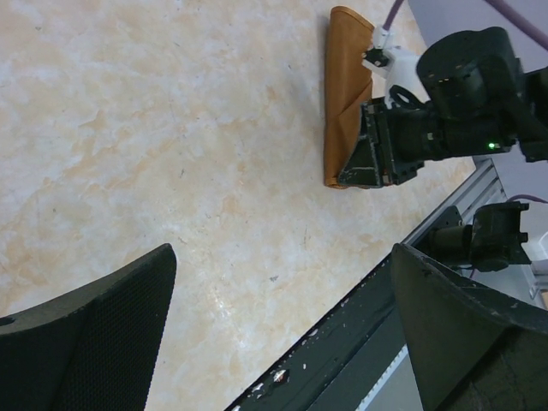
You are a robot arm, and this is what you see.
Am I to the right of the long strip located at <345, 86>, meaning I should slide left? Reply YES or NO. NO
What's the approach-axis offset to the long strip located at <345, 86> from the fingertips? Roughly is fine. Moving straight along its axis, the tool tip reaches the level of the long strip located at <345, 86> after 38 cm.
